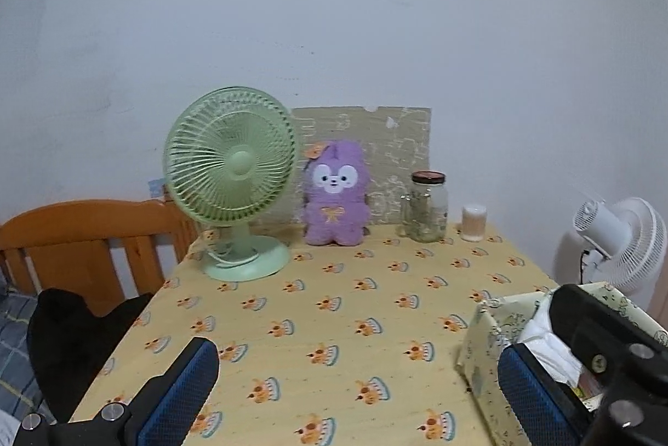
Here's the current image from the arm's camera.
Question: Figure out the length of the purple plush toy. Round it.
Answer: About 22 cm.

Question: The purple plush toy — how wide is it in reality? Round it.
Answer: About 12 cm.

Question: What's the distance to the fabric bin at (x=478, y=352) from the camera position? Round it.
Answer: About 30 cm.

Question: Which is farther out, the purple plush toy or the green fan?
Answer: The purple plush toy.

Question: How much is the distance from the green fan at (x=232, y=146) to the purple plush toy at (x=335, y=179)? Round it.
Answer: About 26 cm.

